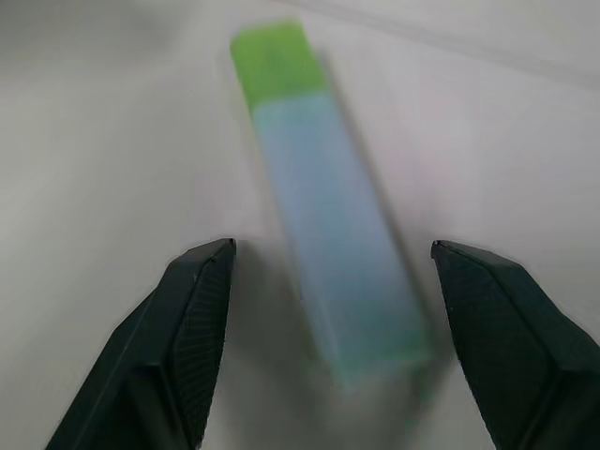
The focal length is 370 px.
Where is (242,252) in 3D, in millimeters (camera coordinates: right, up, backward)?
(-15, -8, -105)

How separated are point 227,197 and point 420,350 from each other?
6.8 centimetres

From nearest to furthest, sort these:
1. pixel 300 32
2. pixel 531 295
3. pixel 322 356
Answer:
pixel 531 295, pixel 322 356, pixel 300 32

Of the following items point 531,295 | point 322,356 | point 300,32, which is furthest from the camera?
point 300,32

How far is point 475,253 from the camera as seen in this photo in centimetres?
8.2

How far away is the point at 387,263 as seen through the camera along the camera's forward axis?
0.317ft

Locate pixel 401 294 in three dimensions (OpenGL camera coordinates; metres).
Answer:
(0.027, -0.018, -0.093)

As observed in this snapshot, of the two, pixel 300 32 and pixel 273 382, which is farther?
pixel 300 32

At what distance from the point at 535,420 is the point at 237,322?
66 mm

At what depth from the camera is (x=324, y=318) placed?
0.09m

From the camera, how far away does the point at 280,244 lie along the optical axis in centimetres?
10.5

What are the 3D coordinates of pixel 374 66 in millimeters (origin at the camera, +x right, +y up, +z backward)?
(29, 59, -136)

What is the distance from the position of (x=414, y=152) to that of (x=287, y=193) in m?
0.04

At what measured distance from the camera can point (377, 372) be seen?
0.288 ft

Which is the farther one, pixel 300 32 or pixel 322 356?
pixel 300 32

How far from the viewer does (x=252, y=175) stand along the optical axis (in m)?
0.11

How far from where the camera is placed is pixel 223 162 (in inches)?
4.61

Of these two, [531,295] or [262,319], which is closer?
[531,295]

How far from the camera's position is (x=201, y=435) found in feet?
0.23

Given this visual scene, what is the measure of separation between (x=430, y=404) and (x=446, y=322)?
0.066 ft

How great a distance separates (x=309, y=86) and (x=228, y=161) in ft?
0.12

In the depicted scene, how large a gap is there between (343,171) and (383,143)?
0.02 m

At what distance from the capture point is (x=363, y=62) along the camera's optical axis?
13.7cm
